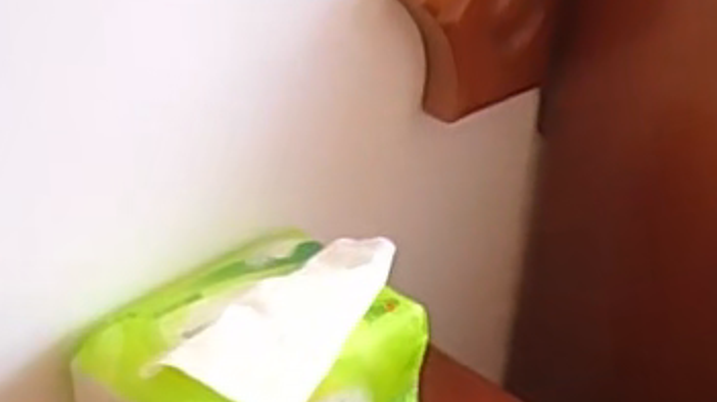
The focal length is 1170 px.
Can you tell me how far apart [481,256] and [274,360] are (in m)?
0.408

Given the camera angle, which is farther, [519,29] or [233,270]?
[519,29]

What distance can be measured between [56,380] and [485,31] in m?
0.281

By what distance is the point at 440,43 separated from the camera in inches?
24.39

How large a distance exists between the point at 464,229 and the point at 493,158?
6.4cm

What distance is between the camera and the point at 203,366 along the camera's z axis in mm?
489

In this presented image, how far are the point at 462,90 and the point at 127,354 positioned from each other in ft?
0.766

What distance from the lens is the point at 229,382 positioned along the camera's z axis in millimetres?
488

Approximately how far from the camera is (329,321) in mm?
523

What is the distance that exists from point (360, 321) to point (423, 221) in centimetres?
37.5

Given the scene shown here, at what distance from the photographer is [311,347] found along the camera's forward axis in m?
0.512

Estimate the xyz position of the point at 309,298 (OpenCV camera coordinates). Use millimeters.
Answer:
(-21, 44, 527)

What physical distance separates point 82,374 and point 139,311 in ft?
0.119

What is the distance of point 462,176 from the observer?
881 millimetres

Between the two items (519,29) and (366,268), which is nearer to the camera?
(366,268)

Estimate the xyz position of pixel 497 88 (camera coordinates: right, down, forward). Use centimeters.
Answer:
(7.8, -6.3, 65.7)

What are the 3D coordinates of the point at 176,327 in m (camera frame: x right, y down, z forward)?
(-0.079, 0.055, 0.524)

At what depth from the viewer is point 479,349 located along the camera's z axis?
2.971ft

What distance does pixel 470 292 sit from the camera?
0.899 meters

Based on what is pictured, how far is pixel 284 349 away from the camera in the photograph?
0.508 meters
